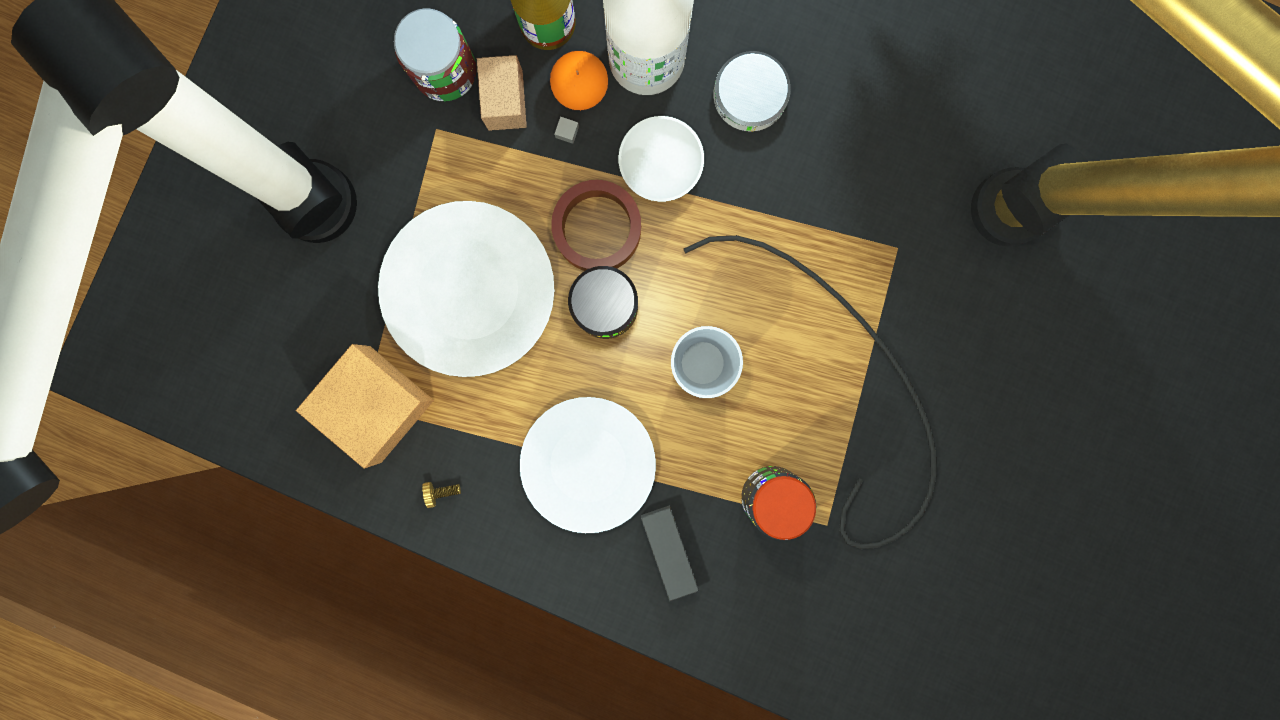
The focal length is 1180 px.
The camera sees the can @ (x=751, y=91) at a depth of 1.32 m.
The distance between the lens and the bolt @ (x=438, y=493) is 1.33 m.
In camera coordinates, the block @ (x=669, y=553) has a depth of 1.32 m.
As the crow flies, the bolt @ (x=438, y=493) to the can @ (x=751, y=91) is 0.57 m.
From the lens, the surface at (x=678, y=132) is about 1.34 m away.
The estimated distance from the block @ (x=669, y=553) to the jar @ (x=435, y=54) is 0.60 m.
